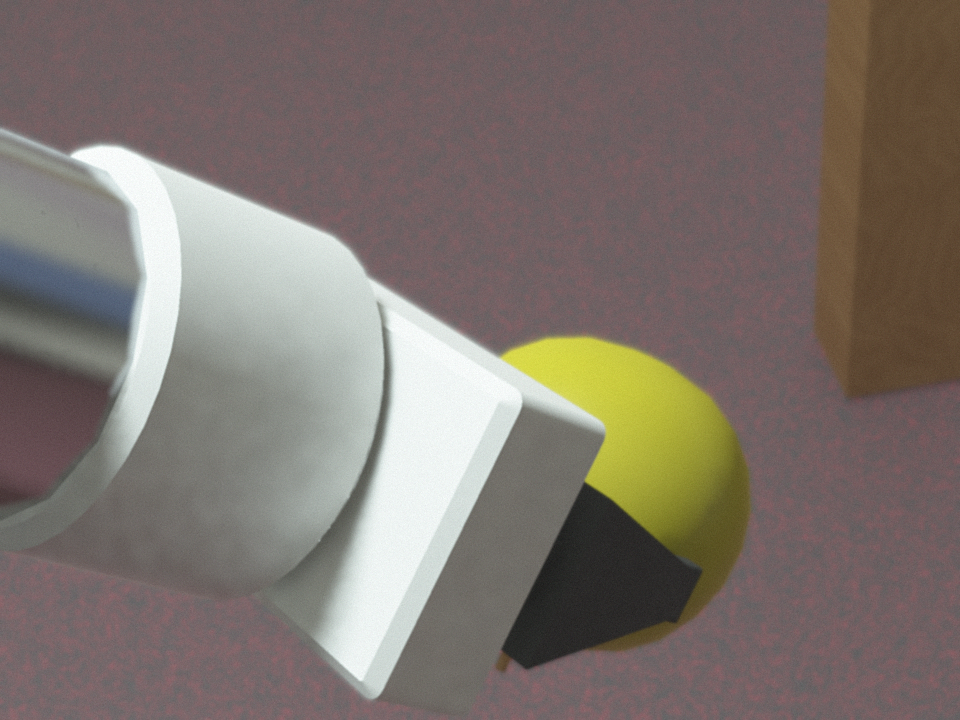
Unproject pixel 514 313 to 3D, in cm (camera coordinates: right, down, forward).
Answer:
(3.2, -4.3, 185.0)

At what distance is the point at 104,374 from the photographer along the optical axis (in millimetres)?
292

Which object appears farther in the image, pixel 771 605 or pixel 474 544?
pixel 771 605

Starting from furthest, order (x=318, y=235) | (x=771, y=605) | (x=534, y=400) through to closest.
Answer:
1. (x=771, y=605)
2. (x=318, y=235)
3. (x=534, y=400)

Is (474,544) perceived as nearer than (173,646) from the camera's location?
Yes

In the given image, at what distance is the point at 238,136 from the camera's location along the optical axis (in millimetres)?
2109

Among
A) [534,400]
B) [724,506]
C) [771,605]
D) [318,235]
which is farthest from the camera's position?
[771,605]

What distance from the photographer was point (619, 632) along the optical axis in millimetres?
355

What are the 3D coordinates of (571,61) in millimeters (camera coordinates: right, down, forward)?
(99, -323, 2174)

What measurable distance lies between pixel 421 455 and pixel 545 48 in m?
1.917

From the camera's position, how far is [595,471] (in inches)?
14.60

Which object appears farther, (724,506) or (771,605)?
(771,605)

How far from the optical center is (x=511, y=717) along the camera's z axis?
148.7cm

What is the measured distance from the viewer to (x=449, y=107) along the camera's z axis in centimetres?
212.2

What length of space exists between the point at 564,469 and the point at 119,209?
80 millimetres

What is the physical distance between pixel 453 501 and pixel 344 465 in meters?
0.021

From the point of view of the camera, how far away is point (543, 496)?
31.7cm

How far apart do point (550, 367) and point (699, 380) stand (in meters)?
1.387

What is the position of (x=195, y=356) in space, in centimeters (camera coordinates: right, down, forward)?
(-4.2, -0.1, 29.7)

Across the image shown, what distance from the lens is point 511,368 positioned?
1.103 feet

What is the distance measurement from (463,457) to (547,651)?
1.72 inches

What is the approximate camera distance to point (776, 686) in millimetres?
1491

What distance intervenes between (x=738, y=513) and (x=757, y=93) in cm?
175.7
